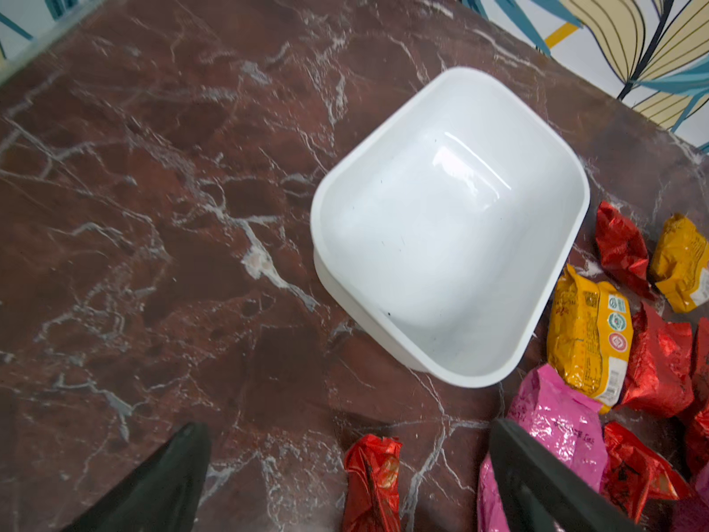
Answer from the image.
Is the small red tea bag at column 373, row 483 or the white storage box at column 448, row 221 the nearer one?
The small red tea bag

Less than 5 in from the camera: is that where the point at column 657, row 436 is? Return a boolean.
False

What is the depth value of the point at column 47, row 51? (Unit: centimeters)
Roughly 23.3 cm

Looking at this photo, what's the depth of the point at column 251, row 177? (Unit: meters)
Roughly 0.248 m

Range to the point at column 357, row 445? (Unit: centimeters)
Roughly 19.5 cm

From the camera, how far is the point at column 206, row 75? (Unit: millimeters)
Roughly 268 mm

